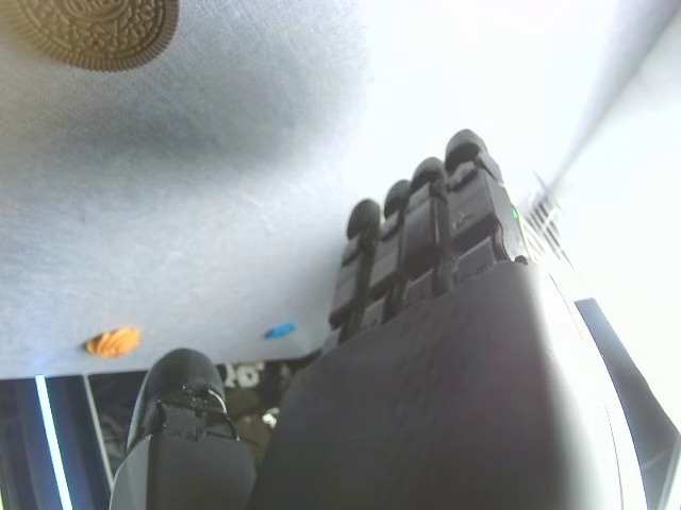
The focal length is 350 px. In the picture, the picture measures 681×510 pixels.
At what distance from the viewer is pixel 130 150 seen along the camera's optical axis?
154 mm

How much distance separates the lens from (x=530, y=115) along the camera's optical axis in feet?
0.99

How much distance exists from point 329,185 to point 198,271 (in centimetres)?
12.6

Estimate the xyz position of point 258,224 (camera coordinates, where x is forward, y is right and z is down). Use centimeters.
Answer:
(25.7, -7.8, -3.4)

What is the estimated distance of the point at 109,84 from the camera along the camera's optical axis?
4.94 inches

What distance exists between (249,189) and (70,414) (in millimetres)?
539

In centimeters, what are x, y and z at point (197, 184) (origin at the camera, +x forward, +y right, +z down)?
(19.2, -9.1, -4.8)

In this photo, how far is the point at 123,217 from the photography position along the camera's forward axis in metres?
0.19

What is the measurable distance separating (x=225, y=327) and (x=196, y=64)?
0.35 m

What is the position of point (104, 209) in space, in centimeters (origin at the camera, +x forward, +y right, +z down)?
(17.7, -13.2, -3.1)

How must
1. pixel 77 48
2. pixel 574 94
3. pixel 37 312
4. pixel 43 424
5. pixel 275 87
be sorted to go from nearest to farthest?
pixel 77 48, pixel 275 87, pixel 37 312, pixel 574 94, pixel 43 424

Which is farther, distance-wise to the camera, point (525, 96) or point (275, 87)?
point (525, 96)

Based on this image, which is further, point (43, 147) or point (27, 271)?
point (27, 271)

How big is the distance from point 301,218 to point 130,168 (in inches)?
5.12

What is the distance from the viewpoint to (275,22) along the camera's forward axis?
0.444 ft

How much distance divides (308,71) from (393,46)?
0.150ft

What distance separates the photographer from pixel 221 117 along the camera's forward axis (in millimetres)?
162

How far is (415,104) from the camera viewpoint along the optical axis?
0.22m

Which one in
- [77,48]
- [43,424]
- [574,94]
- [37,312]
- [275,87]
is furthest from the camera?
[43,424]

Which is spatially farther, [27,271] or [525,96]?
[525,96]

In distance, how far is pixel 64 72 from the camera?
4.52 inches

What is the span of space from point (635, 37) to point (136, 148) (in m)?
0.36

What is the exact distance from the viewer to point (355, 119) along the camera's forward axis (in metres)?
0.21
